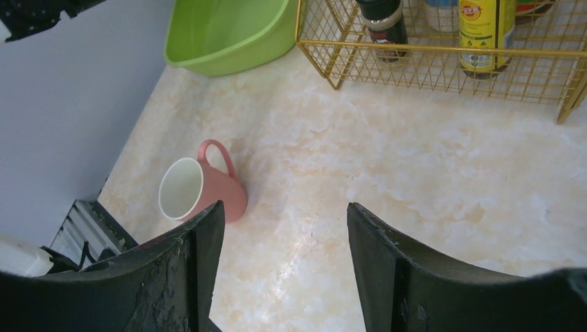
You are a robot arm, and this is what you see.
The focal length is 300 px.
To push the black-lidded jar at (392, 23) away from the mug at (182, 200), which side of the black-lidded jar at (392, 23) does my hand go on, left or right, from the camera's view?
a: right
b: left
b
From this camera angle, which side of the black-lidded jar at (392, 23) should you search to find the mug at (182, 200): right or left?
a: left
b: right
a
